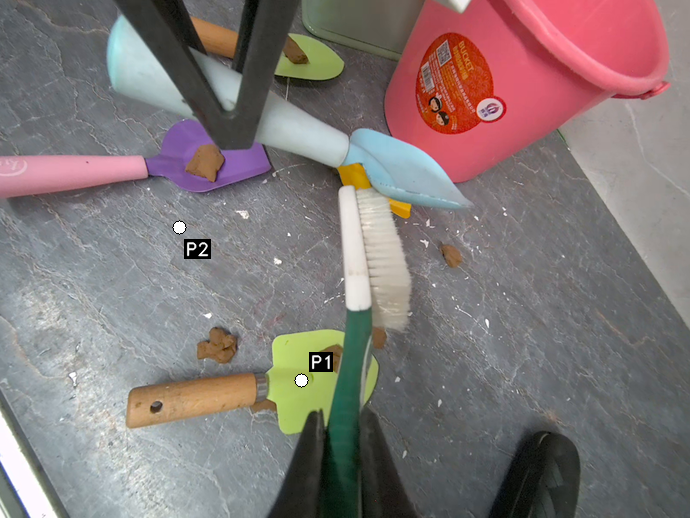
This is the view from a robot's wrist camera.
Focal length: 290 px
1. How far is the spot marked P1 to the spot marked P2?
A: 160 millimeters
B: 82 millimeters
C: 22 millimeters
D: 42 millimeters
A
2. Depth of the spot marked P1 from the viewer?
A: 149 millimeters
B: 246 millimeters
B
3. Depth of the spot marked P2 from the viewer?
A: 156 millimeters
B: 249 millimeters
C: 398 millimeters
B
